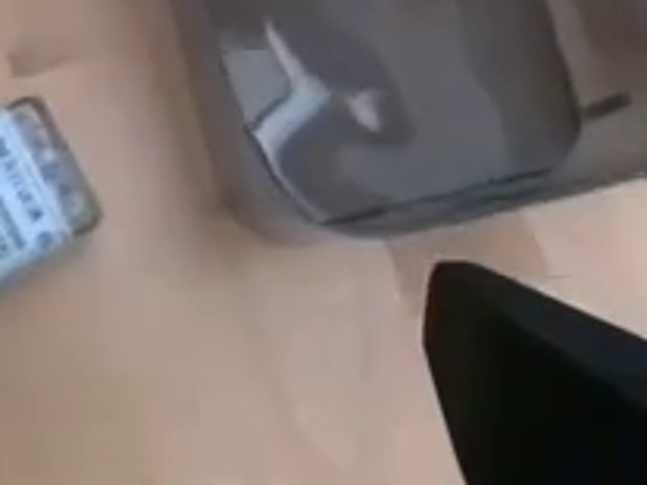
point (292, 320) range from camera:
32.4 cm
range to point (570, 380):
9.4 cm
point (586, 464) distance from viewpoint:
9.3 cm
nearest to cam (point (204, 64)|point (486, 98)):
point (204, 64)
